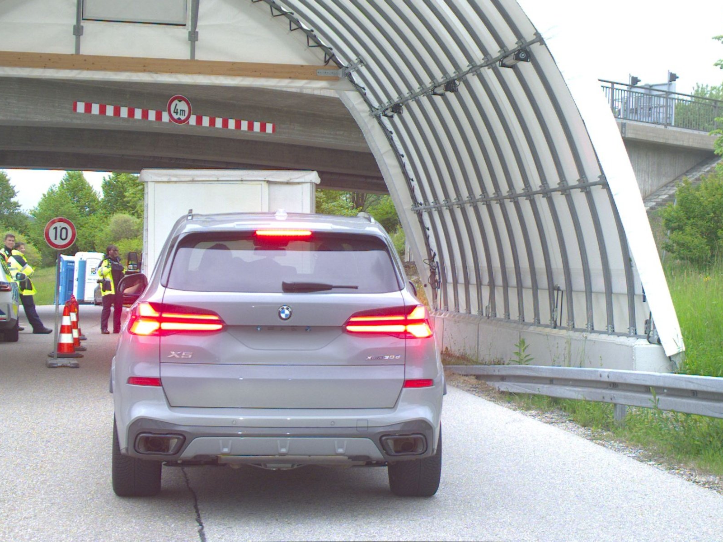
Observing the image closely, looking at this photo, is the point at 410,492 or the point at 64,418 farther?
the point at 64,418

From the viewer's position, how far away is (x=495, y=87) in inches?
812

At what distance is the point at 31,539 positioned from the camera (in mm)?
8072

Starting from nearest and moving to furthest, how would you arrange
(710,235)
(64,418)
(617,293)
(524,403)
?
(64,418)
(524,403)
(617,293)
(710,235)

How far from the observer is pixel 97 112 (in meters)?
37.8

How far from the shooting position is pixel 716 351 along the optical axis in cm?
1735

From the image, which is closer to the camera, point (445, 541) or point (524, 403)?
point (445, 541)

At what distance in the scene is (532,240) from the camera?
2177cm

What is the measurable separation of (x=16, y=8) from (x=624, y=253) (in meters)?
12.0

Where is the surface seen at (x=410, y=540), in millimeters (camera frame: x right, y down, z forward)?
(262, 1433, 8287)

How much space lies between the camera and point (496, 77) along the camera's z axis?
20.2 metres

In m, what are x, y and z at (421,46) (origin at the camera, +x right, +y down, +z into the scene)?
(0.87, -3.21, 22.24)

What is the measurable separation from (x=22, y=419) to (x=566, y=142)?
8151mm

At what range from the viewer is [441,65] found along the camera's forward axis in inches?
875

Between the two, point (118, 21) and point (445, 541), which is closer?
point (445, 541)

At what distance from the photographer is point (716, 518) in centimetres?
904

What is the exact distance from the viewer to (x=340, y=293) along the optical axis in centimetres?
864

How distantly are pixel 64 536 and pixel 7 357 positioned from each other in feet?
44.3

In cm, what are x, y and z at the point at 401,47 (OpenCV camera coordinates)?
(60, -336, 2339)

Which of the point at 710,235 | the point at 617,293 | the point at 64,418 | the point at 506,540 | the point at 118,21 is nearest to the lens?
the point at 506,540

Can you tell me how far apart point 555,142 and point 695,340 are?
3585 mm

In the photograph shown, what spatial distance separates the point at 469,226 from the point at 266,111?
17.0 meters

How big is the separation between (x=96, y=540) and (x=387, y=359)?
1.86m
